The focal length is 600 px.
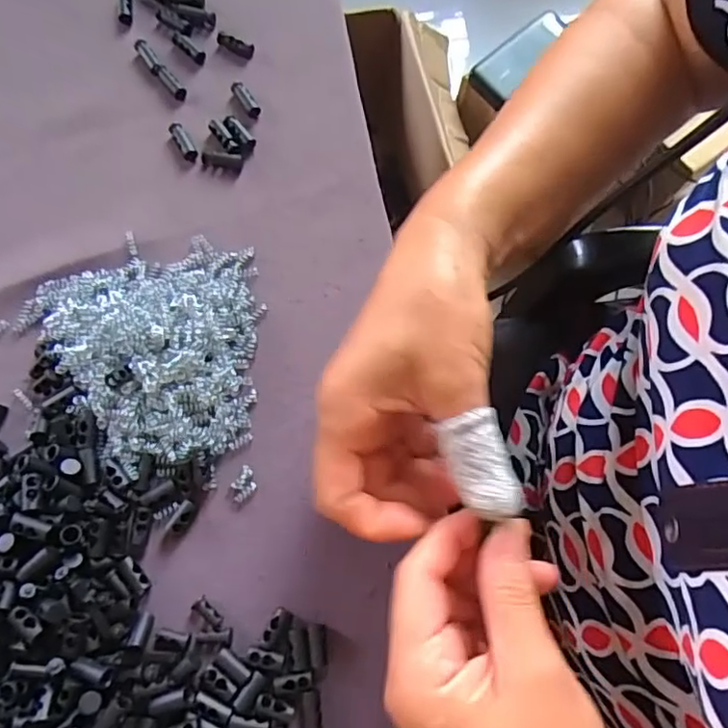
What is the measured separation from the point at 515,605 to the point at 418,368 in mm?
97

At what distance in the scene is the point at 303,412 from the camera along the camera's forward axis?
324 millimetres

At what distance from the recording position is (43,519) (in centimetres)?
28.7

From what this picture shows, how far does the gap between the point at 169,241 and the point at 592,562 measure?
0.29 meters

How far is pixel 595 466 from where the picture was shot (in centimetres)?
29.5

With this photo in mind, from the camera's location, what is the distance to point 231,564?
30.0 centimetres

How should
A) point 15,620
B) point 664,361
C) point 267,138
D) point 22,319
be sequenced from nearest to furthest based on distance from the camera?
1. point 664,361
2. point 15,620
3. point 22,319
4. point 267,138

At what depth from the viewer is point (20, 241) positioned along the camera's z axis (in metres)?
0.36

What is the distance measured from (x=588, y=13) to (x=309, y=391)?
250 mm

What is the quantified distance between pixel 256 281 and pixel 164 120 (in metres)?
0.13

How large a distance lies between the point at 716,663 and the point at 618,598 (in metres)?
0.07

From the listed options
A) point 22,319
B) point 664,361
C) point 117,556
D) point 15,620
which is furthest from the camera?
point 22,319

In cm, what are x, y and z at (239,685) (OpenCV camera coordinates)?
(-5.8, 14.9, 28.1)

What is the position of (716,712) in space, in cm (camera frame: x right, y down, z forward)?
(11.6, 11.5, 19.9)

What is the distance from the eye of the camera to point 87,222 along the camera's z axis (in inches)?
13.99

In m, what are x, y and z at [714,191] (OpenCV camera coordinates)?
(0.136, -0.067, 0.234)

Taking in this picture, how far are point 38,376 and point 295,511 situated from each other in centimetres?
15.5

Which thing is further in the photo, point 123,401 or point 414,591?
point 123,401

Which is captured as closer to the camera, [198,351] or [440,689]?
[440,689]

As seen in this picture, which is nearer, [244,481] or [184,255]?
[244,481]

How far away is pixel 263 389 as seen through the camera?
32.8 cm

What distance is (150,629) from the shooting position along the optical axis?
11.26 inches

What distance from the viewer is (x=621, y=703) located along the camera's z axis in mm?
285
